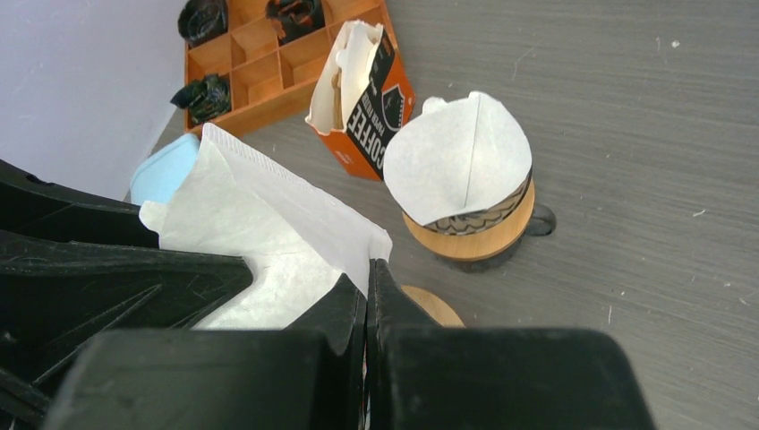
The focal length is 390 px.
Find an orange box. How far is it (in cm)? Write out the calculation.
Position in the image: (356, 139)
Edges: (337, 158), (390, 39)
Apparent size = √((390 − 337)² + (158 − 39)²) = 130 px
Physical size ≈ 14.7 cm
Distance from the camera = focal length × physical size / apparent size = 390 × 14.7 / 130 = 44.1 cm
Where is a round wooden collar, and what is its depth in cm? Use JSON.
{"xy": [475, 246], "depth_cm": 33.6}
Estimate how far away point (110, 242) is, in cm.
16.4
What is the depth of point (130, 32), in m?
0.63
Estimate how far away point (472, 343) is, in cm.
3.3
